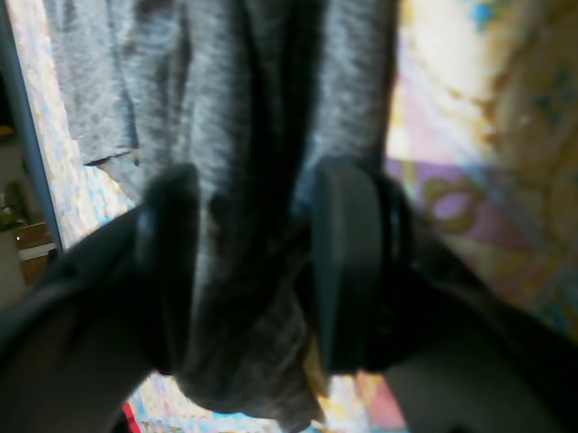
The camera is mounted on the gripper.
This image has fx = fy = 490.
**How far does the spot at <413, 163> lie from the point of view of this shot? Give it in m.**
about 0.096m

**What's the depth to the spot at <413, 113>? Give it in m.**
about 0.094m

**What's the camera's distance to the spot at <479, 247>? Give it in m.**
about 0.099m

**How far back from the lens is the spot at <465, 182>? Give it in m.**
about 0.096m

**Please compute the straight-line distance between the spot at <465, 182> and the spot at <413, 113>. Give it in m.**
about 0.017m

